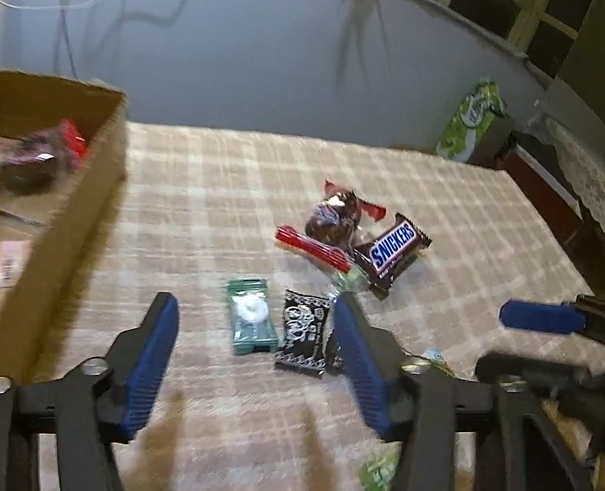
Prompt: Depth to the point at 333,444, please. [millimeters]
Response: 162 mm

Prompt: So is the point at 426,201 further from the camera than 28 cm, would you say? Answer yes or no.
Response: Yes

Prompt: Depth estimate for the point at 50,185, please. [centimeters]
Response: 18 cm

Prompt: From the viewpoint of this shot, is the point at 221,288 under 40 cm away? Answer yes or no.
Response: Yes

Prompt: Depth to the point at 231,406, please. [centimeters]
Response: 16 cm

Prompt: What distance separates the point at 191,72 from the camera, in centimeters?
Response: 62 cm

